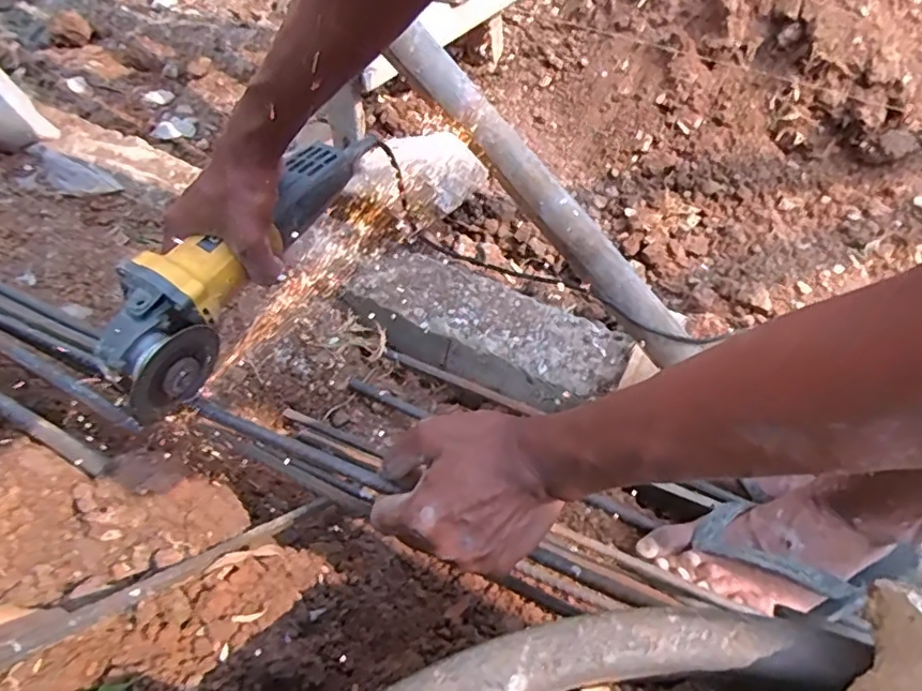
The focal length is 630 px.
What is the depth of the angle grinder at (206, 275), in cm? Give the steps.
Opposite edges: (368, 135), (148, 424)
Physical size ≈ 29.9 cm
Size in pixels = √((368 − 148)² + (424 − 135)²) = 363 px
Depth = focal length × physical size / size in pixels = 630 × 29.9 / 363 = 51.9 cm
